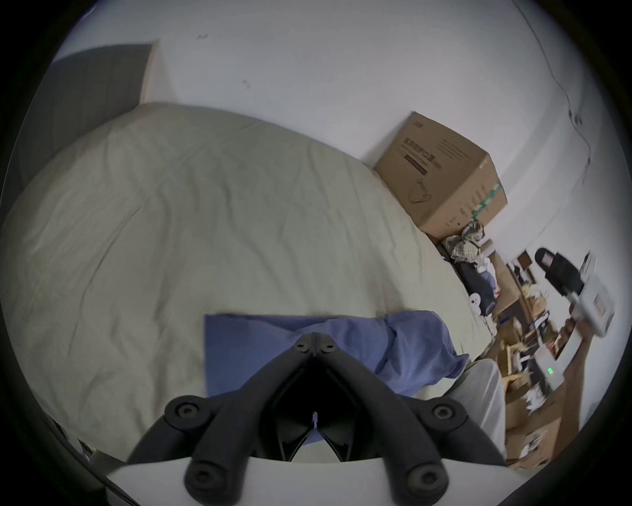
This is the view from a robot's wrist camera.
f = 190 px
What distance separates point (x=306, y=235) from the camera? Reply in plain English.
The distance between the lens and point (x=306, y=235) is 357 millimetres.
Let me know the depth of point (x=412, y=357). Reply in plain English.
In camera coordinates, point (x=412, y=357) has a depth of 235 millimetres.
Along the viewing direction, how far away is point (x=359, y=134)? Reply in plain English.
The camera is separated from point (x=359, y=134) by 959 millimetres.
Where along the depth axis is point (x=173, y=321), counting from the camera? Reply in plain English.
Point (x=173, y=321) sits 158 millimetres from the camera.
